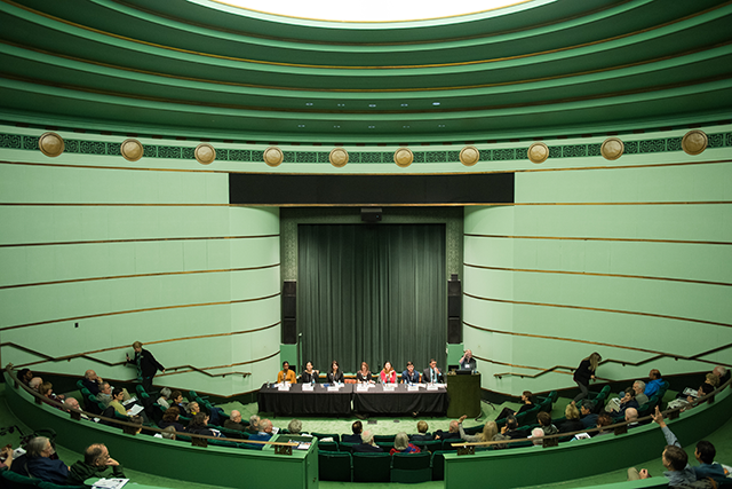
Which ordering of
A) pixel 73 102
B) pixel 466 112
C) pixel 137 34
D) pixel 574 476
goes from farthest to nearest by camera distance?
pixel 466 112 > pixel 73 102 > pixel 137 34 > pixel 574 476

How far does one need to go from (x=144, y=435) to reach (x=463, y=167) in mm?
7780

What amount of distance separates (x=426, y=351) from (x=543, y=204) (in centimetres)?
454

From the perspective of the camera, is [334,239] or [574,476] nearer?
[574,476]

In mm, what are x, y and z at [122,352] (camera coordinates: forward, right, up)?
(8797, -4796, -2122)

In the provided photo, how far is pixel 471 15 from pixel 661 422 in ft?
18.6

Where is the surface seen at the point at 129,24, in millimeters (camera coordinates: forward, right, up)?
(5961, -3158, 2936)

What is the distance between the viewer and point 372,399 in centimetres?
882

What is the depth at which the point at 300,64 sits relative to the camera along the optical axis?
7.36 meters

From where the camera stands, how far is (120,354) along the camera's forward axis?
877 centimetres

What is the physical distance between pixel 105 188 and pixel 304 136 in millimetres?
4124

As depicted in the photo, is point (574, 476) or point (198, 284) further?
point (198, 284)

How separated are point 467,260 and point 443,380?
2.84 metres

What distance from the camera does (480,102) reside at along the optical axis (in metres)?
8.36

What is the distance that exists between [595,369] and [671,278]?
2.20m

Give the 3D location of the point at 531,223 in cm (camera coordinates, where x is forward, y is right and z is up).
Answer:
(953, 353, 44)

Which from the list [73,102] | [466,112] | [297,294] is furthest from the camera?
[297,294]

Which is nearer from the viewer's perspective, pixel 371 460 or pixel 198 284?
pixel 371 460

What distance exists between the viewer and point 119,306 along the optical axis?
8.77 meters

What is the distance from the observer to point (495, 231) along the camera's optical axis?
9.90m

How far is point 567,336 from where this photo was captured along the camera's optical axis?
925 cm

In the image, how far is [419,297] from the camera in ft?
36.8

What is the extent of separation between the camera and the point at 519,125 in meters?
9.28
